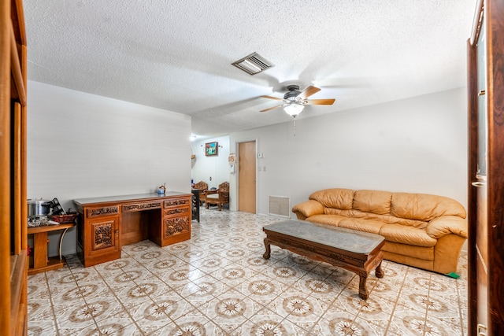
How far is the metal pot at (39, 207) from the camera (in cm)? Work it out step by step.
Opposite edges: (27, 208), (49, 208)
Real span: about 26.9 cm
Apparent span = 49 - 27 = 22 px
Focal length: about 220 px
Depth = focal length * real span / apparent span = 220 * 26.9 / 22 = 269.0 cm
